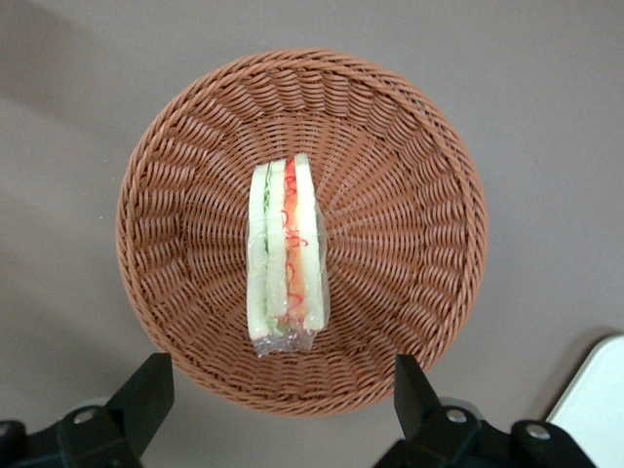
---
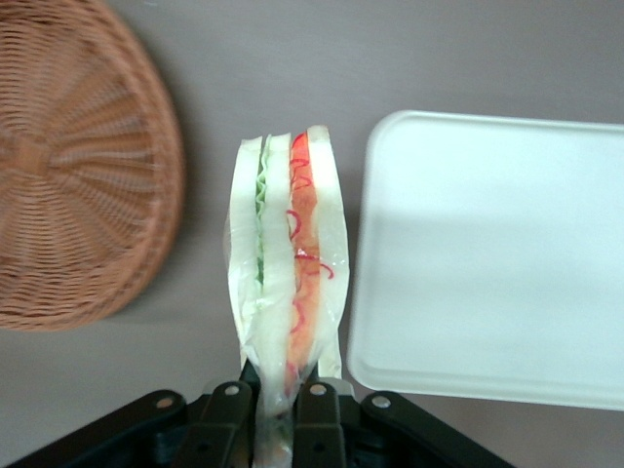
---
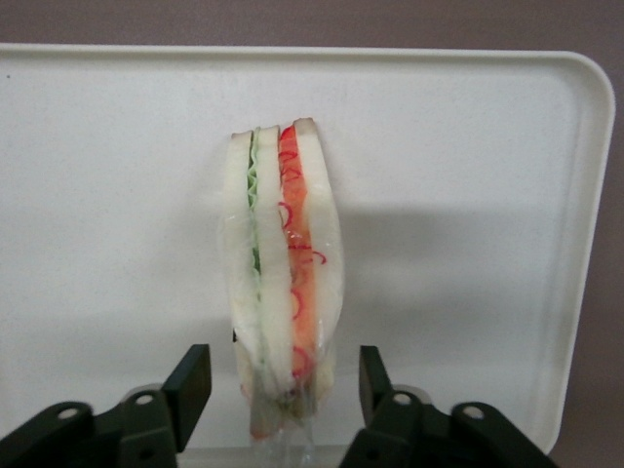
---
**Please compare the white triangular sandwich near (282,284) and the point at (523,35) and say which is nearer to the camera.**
The white triangular sandwich near (282,284)

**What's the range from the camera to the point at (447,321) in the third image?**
238 millimeters

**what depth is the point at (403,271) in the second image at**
353 millimeters

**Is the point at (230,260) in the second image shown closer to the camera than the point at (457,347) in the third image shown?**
Yes

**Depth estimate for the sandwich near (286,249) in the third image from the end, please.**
254 millimeters

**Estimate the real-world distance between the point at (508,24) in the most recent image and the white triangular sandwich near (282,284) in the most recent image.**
184 millimeters

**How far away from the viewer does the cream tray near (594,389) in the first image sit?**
360 millimeters

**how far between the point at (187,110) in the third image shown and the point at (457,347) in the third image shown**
217 millimeters

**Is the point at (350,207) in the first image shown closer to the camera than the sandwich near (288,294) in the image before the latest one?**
No

